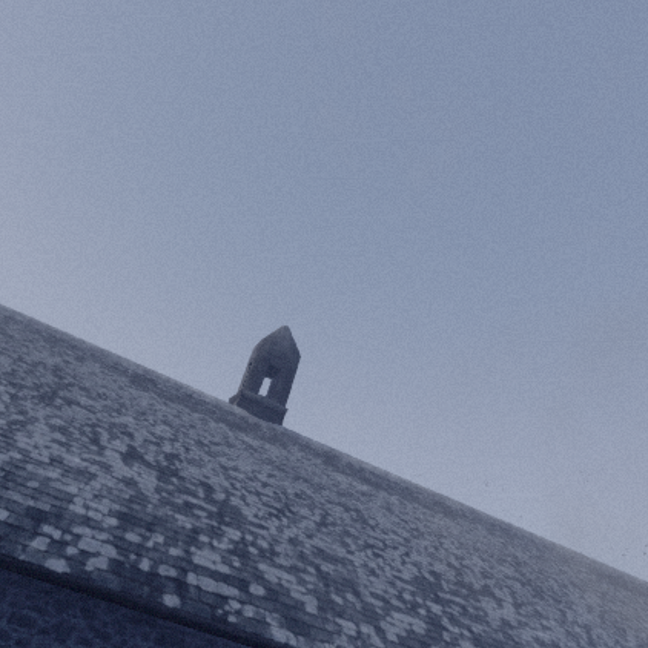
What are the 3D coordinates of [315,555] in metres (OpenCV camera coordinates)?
(-0.25, 5.70, 11.69)

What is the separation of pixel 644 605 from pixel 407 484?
1048 centimetres

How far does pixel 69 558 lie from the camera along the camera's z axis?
7826 mm

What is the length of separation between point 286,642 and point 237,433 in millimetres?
7653

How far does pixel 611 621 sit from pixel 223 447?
563 inches

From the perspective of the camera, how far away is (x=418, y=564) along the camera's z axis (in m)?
13.8

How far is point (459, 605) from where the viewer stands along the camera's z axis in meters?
12.9

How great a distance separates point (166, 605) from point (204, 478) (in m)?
4.30

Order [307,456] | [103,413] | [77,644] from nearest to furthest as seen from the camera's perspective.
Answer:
[77,644] → [103,413] → [307,456]

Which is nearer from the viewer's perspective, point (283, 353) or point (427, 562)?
point (427, 562)

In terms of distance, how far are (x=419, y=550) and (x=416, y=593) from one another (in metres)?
2.30

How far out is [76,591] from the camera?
7.61 meters

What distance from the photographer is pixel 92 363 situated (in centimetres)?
1477

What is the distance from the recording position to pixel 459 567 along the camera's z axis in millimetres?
14929

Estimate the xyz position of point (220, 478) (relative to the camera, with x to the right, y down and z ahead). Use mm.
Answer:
(-2786, 4144, 12581)

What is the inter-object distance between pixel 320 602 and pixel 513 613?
6998 mm

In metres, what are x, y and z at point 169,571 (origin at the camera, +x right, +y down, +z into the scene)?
(-2.91, 4.68, 8.71)

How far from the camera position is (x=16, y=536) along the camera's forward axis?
7643mm

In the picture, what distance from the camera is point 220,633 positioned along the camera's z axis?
26.9 feet

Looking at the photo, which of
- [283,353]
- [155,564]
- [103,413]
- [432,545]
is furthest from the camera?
[283,353]

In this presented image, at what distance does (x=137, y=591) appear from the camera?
7.92 metres

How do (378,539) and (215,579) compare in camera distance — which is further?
(378,539)
